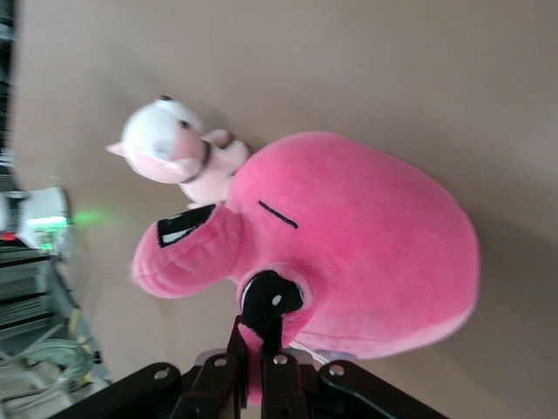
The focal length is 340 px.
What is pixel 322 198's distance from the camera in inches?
7.70

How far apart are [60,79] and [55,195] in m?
0.36

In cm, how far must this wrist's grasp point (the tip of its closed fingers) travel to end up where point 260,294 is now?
2.9

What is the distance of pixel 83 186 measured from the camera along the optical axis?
0.97 m

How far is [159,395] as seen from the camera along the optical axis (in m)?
0.10

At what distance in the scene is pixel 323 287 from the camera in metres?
0.18

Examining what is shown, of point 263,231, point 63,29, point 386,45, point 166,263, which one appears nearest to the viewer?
point 166,263

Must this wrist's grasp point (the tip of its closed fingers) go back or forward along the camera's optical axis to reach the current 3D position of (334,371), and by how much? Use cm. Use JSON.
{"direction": "back", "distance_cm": 5.6}

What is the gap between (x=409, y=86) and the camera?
37.1 cm

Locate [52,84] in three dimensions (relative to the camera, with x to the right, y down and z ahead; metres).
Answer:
(-0.741, -0.411, 1.084)

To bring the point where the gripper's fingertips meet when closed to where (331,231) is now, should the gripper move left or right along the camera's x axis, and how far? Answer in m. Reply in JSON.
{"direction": "right", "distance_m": 0.039}

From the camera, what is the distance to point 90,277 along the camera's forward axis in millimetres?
974

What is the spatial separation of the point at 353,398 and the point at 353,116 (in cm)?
36.8

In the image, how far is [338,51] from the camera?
0.42 metres

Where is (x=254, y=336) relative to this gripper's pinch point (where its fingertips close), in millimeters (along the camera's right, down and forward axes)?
(0, -9, -27)

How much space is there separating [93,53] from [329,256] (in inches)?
38.08

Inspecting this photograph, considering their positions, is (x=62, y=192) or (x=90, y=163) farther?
(x=62, y=192)

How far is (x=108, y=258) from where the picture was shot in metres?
0.89

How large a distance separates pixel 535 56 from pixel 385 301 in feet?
0.91

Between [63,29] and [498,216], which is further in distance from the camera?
[63,29]

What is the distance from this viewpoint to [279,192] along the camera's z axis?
0.653ft

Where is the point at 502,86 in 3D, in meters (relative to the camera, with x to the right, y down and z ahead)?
(0.210, -0.117, 0.316)

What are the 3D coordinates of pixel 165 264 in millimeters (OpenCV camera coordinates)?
(-58, 27, 169)

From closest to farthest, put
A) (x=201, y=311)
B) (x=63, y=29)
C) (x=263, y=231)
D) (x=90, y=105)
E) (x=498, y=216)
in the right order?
(x=263, y=231) → (x=498, y=216) → (x=201, y=311) → (x=90, y=105) → (x=63, y=29)

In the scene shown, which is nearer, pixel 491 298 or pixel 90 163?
pixel 491 298

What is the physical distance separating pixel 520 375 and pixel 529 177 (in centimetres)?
19.0

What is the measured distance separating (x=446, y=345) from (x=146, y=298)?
0.64 meters
